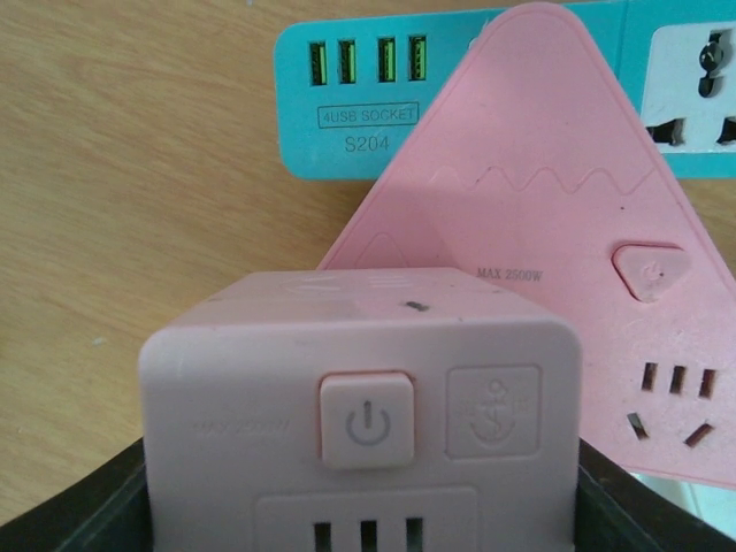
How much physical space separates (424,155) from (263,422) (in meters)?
0.082

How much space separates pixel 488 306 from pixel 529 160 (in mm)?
60

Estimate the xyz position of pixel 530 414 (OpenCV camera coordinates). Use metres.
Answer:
(0.024, 0.020, 0.064)

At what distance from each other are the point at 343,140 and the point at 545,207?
65 mm

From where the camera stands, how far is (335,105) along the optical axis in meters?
0.141

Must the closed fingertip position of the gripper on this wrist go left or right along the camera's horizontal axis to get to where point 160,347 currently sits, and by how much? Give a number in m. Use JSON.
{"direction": "left", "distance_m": 0.029}

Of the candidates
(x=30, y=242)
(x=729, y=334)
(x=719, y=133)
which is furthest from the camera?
(x=30, y=242)

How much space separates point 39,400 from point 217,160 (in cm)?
11.6

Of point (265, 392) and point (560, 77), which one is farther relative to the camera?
point (560, 77)

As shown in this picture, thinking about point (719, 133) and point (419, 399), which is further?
point (719, 133)

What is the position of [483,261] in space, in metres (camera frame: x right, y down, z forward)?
(0.031, -0.003, 0.118)

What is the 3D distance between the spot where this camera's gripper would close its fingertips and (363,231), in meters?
0.053

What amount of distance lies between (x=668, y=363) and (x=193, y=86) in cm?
19.4

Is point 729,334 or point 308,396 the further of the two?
point 729,334

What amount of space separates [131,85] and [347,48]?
105 mm

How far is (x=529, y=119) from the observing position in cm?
11.3

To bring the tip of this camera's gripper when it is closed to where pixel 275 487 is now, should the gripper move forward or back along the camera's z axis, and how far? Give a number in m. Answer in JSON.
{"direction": "back", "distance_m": 0.032}

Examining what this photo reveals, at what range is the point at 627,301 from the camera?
4.46 inches

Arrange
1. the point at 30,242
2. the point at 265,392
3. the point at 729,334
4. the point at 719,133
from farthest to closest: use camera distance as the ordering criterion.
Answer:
1. the point at 30,242
2. the point at 719,133
3. the point at 729,334
4. the point at 265,392

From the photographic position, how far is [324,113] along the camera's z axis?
14.2 centimetres

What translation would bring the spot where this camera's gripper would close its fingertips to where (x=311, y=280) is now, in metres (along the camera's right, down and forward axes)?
(-0.013, -0.032, 0.008)

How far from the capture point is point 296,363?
0.062m

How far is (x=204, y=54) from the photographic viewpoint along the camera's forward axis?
188 mm

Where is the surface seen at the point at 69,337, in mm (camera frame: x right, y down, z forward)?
(-115, 25, 174)

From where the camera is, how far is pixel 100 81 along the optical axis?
0.613 feet

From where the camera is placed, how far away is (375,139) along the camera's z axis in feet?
0.462

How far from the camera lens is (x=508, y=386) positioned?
0.063m
